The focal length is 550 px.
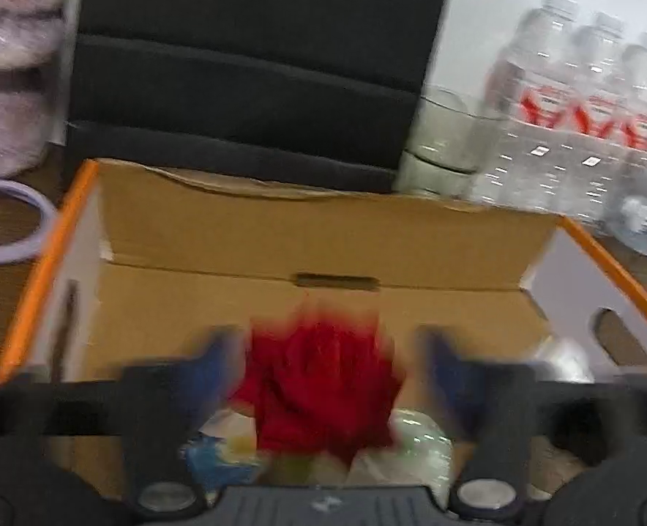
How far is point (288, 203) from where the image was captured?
0.331 m

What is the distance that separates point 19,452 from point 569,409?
0.087 m

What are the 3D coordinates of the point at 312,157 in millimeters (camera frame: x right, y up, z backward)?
(-8, 76, -393)

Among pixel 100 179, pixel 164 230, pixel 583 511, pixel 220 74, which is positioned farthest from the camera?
pixel 220 74

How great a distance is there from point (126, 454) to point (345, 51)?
0.332m

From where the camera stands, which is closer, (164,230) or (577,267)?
(164,230)

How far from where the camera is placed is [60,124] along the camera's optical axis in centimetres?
43.6

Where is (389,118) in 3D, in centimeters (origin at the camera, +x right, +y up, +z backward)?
(4.7, 10.2, -37.9)

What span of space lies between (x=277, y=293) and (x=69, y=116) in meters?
0.192

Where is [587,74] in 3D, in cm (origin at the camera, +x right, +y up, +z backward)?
(25.0, 17.2, -45.2)

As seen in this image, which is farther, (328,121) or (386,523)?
(328,121)

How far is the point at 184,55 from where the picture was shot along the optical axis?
0.343 m

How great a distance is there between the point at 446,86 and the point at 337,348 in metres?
0.416

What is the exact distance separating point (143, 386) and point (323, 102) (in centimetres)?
31.2

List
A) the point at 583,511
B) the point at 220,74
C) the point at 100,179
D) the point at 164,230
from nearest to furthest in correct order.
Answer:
the point at 583,511 < the point at 100,179 < the point at 164,230 < the point at 220,74

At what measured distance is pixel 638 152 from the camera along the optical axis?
488 millimetres

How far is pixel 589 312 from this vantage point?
34.1 centimetres

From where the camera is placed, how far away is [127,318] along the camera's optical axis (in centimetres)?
29.7

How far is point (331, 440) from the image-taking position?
0.431 feet

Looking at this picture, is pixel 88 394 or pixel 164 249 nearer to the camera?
pixel 88 394

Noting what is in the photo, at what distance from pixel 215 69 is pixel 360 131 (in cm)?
11.2

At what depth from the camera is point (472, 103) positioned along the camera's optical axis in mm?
505

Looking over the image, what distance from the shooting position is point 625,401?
0.082 meters
